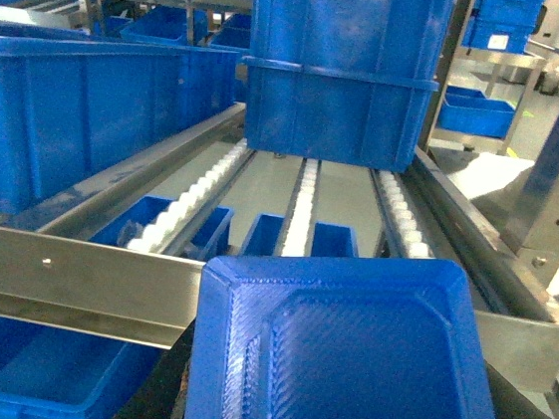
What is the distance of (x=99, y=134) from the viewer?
0.53m

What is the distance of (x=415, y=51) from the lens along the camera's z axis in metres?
0.69

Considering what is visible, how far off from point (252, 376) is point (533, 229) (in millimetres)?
443

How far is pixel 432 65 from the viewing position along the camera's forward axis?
70.0 centimetres

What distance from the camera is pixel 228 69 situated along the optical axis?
1.04m

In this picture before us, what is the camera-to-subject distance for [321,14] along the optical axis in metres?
0.69

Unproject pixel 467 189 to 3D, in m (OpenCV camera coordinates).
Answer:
(0.391, -0.041, 0.832)

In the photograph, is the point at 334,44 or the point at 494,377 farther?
the point at 334,44

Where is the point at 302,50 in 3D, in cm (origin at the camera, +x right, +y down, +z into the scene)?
(4.0, -28.2, 72.3)

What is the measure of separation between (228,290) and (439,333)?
0.111 ft

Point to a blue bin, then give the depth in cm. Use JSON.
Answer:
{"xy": [349, 79], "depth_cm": 72.3}

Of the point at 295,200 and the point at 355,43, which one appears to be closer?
the point at 295,200

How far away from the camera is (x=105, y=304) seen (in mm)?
355

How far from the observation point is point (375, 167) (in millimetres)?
772

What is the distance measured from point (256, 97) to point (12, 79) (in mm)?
451

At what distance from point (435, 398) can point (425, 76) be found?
72.7 centimetres

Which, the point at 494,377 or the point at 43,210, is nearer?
the point at 494,377

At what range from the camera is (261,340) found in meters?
0.06
